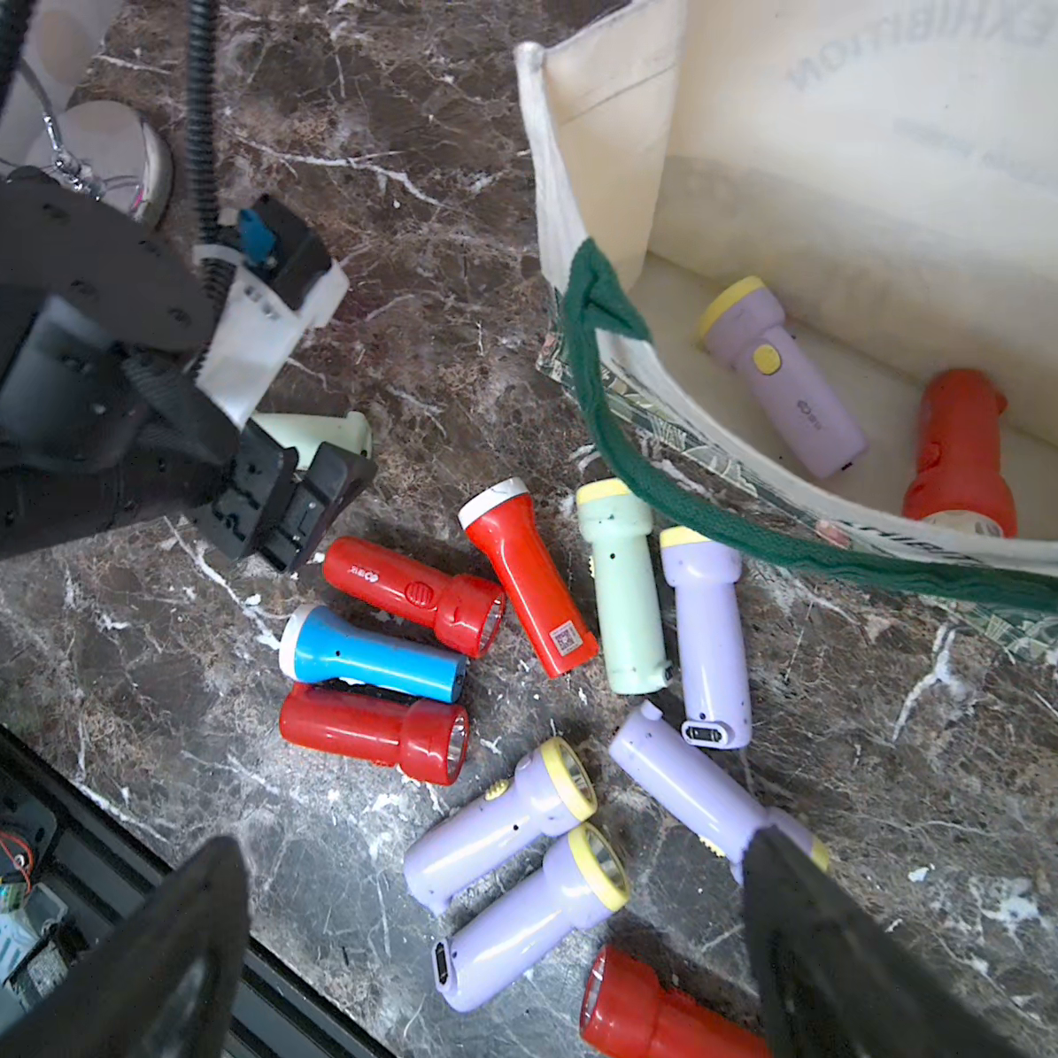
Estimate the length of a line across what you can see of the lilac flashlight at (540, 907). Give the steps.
True span ≈ 12.4 cm
Opposite edges: (436, 980), (616, 855)
Apparent span = √((616 − 436)² + (980 − 855)²) = 219 px
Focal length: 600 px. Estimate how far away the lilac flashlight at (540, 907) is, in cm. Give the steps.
Depth = focal length × true span / apparent span = 600 × 12.4 / 219 = 34.0 cm
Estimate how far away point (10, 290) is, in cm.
14.7
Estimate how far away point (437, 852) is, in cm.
35.5
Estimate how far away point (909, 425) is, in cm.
36.3
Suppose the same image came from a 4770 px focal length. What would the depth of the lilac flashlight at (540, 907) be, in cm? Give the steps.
Depth = focal length × true span / apparent span = 4770 × 12.4 / 219 = 270.1 cm
